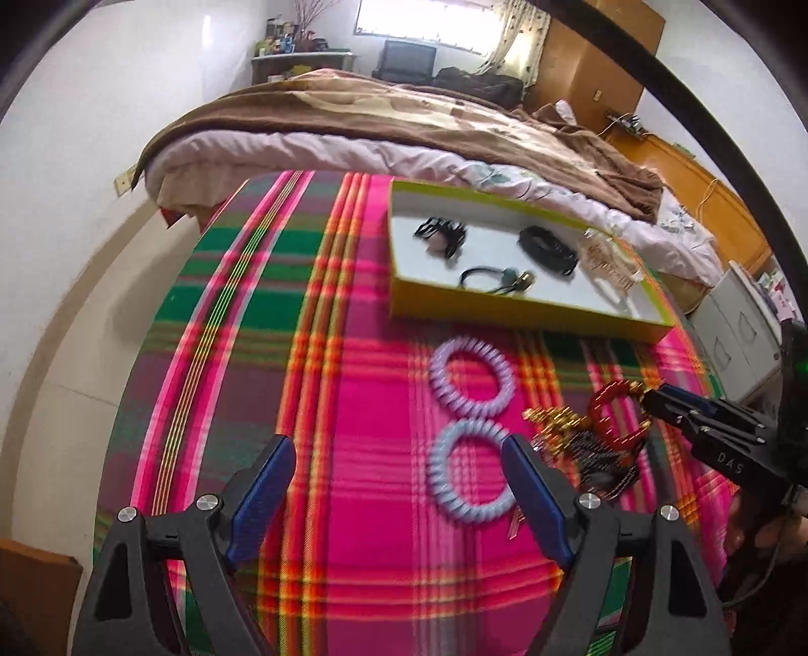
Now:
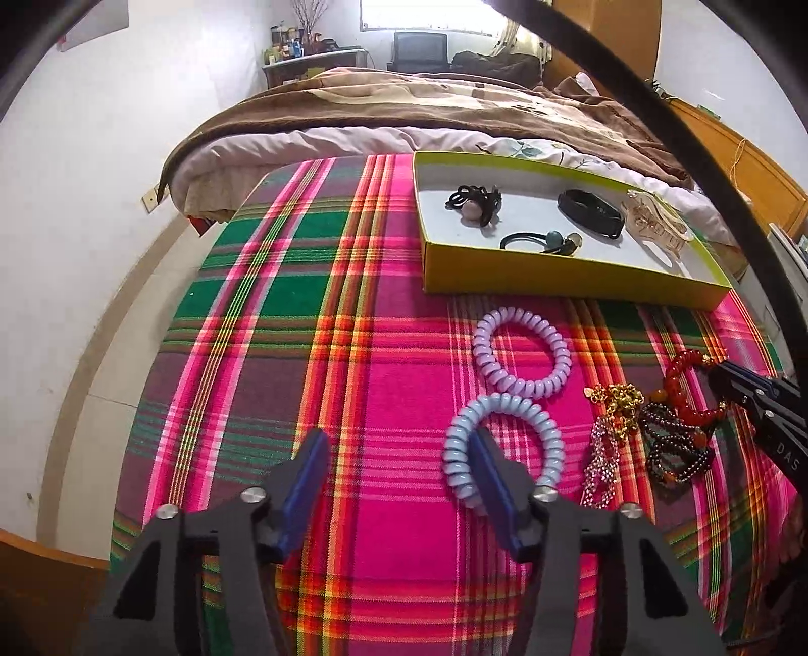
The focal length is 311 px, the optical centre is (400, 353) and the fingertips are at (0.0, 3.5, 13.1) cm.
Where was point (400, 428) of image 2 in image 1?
[365, 436]
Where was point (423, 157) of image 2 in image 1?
[399, 184]
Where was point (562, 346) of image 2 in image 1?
[508, 373]
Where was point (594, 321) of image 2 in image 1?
[539, 352]
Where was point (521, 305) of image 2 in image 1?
[475, 334]
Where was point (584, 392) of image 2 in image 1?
[524, 414]
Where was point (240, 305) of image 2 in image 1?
[220, 314]
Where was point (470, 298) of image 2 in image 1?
[430, 325]
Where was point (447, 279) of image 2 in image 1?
[411, 308]
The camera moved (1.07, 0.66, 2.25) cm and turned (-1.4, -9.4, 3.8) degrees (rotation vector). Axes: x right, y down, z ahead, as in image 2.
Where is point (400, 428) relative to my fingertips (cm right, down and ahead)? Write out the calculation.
Same point in image 1: (365, 436)
Lens distortion: small
Without the rotation = (365, 436) rotated by (1.4, 9.4, -3.8) degrees = (421, 428)
Disparity in x = 421 - 400 = 21 px
Pixels from centre = 421 - 400 = 21 px
Depth = (focal length * move right - pixels from centre * move ahead) / disparity = (311 * 1.07 - 21 * 2.25) / 21 = (332.77 - 47.25) / 21 = 285.52 / 21 = 13.6 cm
Right of the camera = (x - centre x) * depth / focal length = (400 - 400) * 13.6 / 311 = 0.0 cm
Down from the camera = (y - centre y) * depth / focal length = (428 - 353) * 13.6 / 311 = 3.3 cm
From the fingertips = (right, down, depth) - fingertips = (0.0, 3.3, 13.6) - (0.0, 3.5, 13.1) = (0.0, -0.2, 0.5) cm
Between the fingers? maybe
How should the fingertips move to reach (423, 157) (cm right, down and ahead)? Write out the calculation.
Same point in image 1: (399, 184)
Lens distortion: too large to triangulate
Depth ~ 23.4 cm
Right of the camera ~ 2.1 cm
Down from the camera ~ -17.3 cm
From the fingertips = (right, down, depth) - fingertips = (2.1, -17.3, 23.4) - (0.0, 3.5, 13.1) = (2.1, -20.8, 10.3) cm
Between the fingers? no
